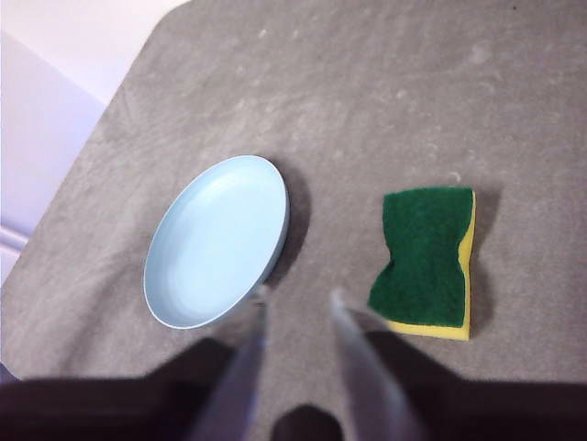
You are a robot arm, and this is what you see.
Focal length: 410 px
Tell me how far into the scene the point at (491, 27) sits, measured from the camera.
38.9 centimetres.
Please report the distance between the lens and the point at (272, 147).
49.7 centimetres.
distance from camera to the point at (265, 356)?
36.1 centimetres.
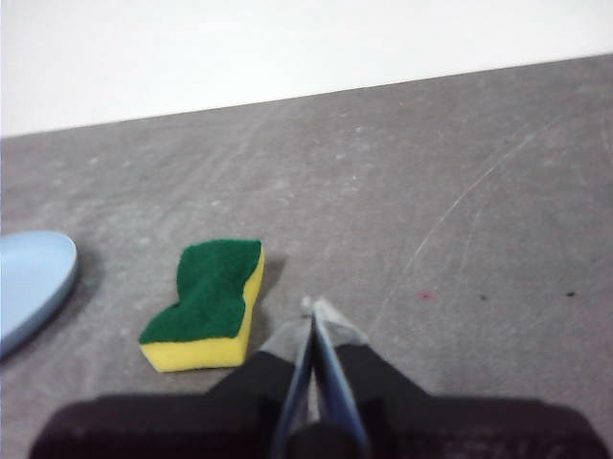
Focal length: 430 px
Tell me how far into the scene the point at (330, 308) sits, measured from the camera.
31.0 centimetres.
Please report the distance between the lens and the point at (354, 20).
70.2 centimetres.
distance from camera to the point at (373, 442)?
6.7 centimetres.
